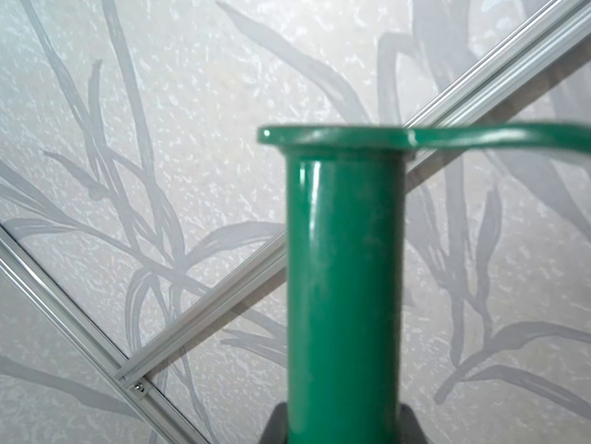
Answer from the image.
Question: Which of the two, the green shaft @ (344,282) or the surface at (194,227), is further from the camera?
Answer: the surface at (194,227)

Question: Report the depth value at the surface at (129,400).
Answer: 28.3 in

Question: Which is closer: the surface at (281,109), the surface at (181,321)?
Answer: the surface at (281,109)

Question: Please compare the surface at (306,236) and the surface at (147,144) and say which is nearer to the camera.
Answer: the surface at (306,236)

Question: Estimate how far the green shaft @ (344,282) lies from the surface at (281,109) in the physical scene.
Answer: 13.2 in

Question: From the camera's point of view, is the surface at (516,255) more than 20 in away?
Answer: nope

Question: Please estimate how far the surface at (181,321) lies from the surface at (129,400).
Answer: 11.0 in

